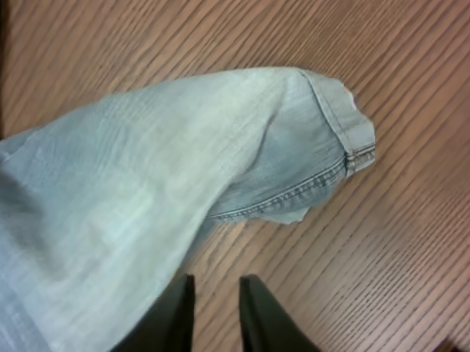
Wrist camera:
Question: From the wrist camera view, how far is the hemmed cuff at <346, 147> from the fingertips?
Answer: 17.8 cm

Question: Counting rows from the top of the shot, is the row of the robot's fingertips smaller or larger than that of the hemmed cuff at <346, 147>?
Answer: larger

